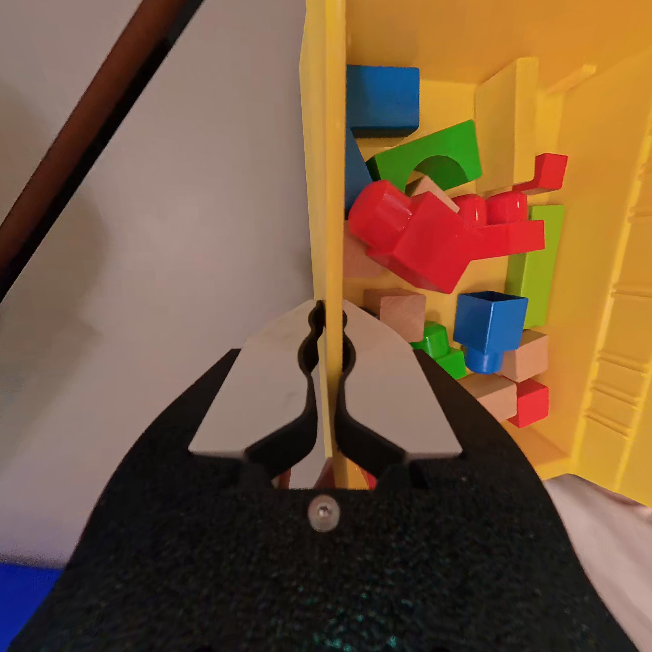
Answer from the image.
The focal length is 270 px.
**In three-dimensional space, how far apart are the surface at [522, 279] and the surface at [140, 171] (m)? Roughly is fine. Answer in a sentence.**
The surface at [522, 279] and the surface at [140, 171] are 0.27m apart.

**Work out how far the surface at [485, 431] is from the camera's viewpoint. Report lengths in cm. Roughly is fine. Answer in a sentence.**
From where the picture was taken, the surface at [485, 431] is about 7cm away.

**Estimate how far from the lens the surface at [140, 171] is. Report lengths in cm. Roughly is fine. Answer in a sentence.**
In this image, the depth of the surface at [140, 171] is roughly 18cm.

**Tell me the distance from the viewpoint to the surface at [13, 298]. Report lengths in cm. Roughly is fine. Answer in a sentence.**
Along the camera's viewing axis, the surface at [13, 298] is 19cm out.

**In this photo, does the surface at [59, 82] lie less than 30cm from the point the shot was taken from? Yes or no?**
yes

